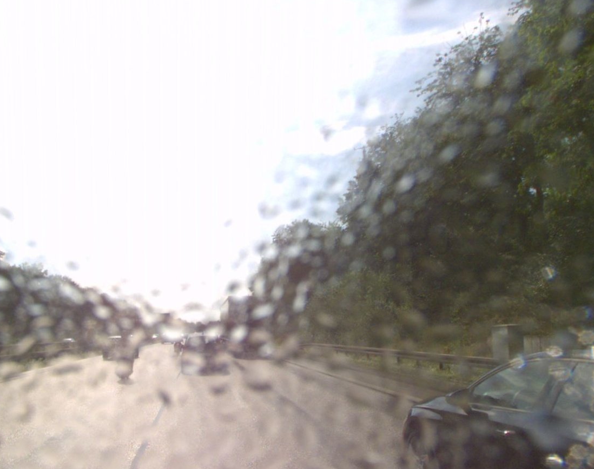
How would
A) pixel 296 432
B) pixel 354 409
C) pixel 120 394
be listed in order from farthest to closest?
pixel 120 394 → pixel 354 409 → pixel 296 432

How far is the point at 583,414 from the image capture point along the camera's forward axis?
3.50 meters

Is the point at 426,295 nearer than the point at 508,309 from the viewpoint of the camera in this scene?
No

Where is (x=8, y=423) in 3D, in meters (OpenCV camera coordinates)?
(-4.91, 3.13, 7.86)

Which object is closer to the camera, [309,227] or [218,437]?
[218,437]

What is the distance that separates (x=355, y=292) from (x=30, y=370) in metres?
26.0

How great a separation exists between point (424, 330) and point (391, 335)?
13.2ft

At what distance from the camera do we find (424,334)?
29.1 m

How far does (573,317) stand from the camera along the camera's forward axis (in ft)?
64.3

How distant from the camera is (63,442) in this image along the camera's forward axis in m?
6.49

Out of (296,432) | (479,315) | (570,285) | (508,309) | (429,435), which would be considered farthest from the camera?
(479,315)

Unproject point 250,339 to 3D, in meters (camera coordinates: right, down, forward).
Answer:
(-3.02, 6.59, 33.30)

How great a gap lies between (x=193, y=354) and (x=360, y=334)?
64.9 feet

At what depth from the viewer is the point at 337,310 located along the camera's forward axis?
45.6 m

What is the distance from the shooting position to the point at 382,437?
756cm

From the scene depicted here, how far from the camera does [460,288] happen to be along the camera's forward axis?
30.4m

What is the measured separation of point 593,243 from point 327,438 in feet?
58.8

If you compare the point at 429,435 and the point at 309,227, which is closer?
the point at 429,435

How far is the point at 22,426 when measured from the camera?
303 inches

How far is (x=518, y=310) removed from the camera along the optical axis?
943 inches

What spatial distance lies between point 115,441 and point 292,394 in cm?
648

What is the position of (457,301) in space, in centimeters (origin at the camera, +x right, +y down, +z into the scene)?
(765, 343, 2798)

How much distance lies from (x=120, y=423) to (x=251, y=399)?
3.92 meters
